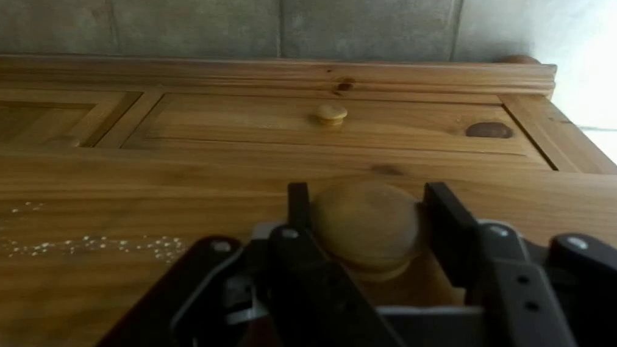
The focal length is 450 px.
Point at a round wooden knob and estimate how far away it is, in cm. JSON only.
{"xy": [366, 223], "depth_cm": 16.2}
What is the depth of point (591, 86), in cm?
81.8
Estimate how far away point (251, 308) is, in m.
0.119
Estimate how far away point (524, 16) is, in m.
0.764
